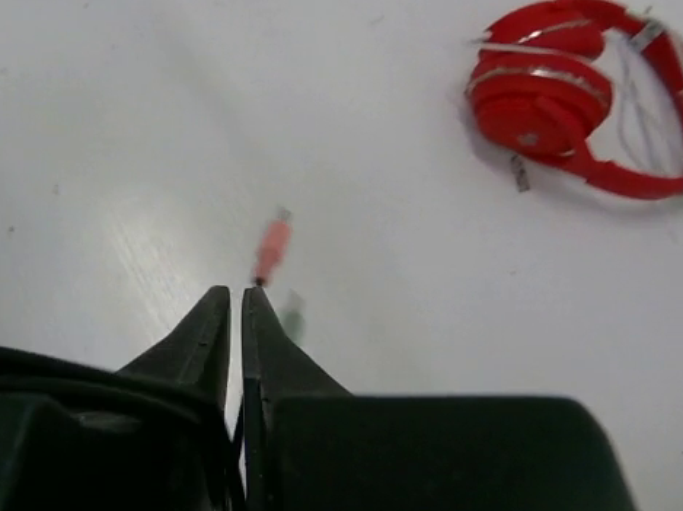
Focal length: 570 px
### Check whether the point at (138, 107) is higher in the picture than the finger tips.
Yes.

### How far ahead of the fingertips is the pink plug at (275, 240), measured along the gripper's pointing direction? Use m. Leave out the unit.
0.163

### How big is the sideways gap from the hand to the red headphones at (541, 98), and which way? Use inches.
7.4 right

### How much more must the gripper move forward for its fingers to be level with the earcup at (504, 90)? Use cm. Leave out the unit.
23.8

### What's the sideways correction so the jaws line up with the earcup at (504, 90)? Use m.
0.171 right

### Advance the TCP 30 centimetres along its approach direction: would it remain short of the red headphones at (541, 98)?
No.

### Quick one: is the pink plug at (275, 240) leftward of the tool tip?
No.

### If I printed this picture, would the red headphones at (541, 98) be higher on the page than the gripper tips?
Yes.

